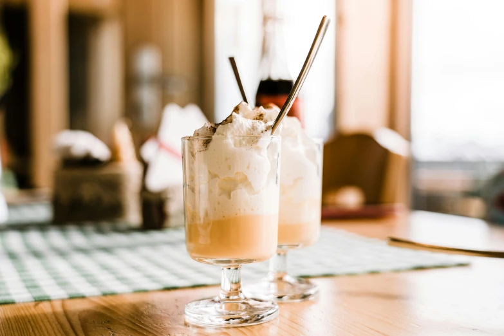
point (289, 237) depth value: 679 mm.
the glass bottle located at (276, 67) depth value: 757 mm.
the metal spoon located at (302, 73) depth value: 612 mm.
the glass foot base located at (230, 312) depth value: 604 mm.
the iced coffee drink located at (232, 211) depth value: 596 mm.
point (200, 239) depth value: 605 mm.
